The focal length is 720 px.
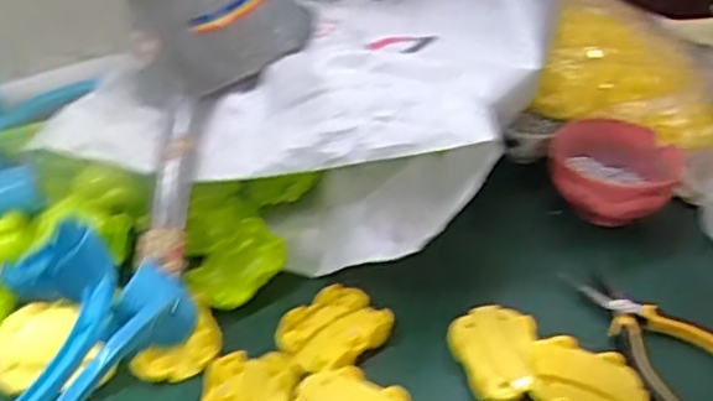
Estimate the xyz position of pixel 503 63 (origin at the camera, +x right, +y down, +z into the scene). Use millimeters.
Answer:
(121, -113, 596)

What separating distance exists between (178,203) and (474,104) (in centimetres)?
25.4

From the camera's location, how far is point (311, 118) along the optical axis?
1.853ft

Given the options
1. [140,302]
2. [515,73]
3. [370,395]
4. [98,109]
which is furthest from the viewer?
[98,109]

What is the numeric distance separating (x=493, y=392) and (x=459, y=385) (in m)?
0.028

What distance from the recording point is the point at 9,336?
0.534 m

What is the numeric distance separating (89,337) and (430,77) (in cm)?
32.8

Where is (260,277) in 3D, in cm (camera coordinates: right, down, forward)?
(-8.3, 6.7, 62.4)

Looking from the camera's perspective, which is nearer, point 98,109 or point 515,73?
point 515,73

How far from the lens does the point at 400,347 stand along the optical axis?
58.9cm

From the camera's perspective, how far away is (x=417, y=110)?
54.5 cm

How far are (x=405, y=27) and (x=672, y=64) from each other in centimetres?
31.0

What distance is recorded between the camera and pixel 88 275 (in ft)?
1.471

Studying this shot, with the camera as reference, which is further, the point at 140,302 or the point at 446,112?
the point at 446,112

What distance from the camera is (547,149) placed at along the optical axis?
76.1 centimetres

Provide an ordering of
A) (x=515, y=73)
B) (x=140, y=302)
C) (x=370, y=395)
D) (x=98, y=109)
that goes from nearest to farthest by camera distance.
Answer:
(x=140, y=302)
(x=370, y=395)
(x=515, y=73)
(x=98, y=109)

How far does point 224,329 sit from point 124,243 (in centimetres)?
12.9

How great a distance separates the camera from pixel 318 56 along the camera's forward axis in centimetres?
62.5

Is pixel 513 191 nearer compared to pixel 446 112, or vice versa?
pixel 446 112

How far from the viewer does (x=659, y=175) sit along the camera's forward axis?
2.462 feet

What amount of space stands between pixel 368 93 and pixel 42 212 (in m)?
0.310

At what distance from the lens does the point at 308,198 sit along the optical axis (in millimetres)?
682

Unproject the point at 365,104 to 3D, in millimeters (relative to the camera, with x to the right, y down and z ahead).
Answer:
(7, -73, 552)
